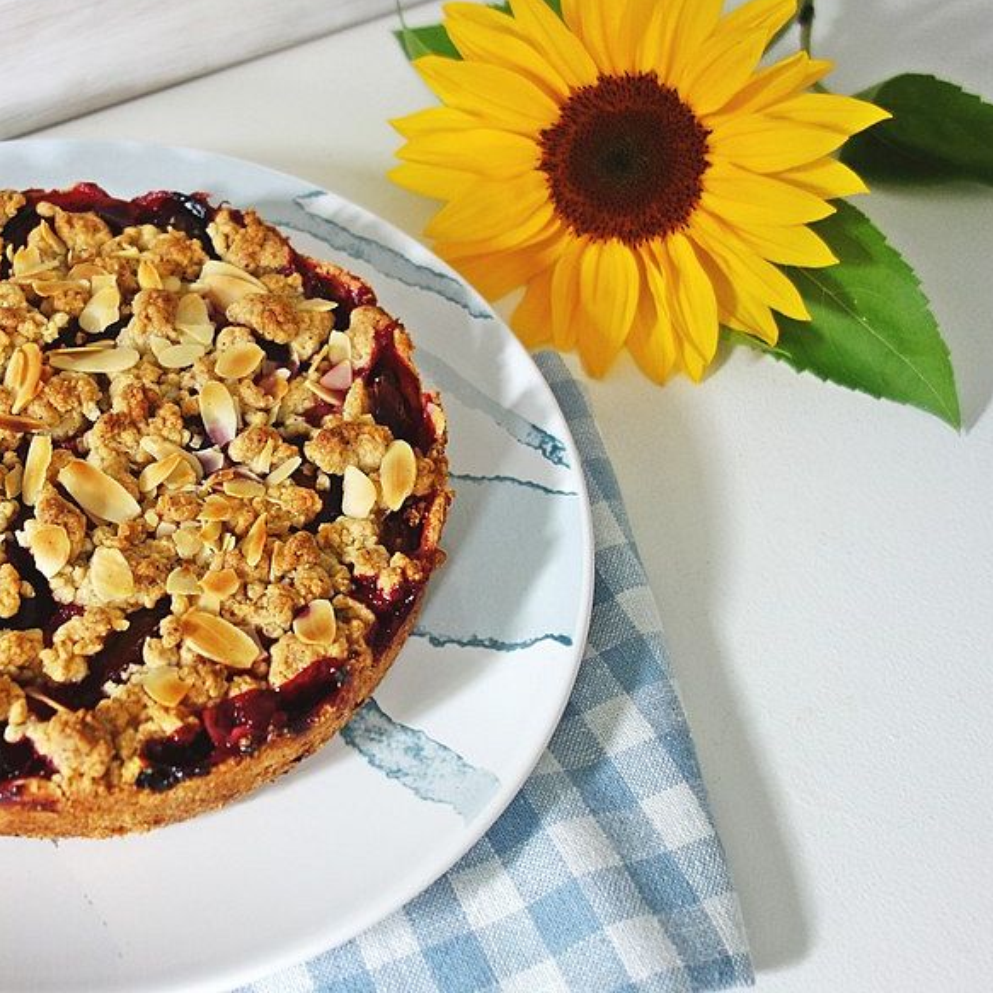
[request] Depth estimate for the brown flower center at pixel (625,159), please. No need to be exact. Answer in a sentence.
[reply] The brown flower center at pixel (625,159) sits 72 centimetres from the camera.
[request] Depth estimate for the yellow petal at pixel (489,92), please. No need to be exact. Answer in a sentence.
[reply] The yellow petal at pixel (489,92) sits 73 centimetres from the camera.
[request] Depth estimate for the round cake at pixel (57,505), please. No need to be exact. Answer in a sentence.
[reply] The round cake at pixel (57,505) sits 63 centimetres from the camera.
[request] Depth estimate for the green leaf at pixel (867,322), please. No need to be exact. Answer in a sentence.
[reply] The green leaf at pixel (867,322) sits 73 centimetres from the camera.
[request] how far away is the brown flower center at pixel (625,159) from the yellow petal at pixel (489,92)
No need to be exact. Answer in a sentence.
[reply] The real-world distance between the yellow petal at pixel (489,92) and the brown flower center at pixel (625,159) is approximately 5 centimetres.
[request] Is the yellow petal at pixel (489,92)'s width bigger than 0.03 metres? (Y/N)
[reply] N
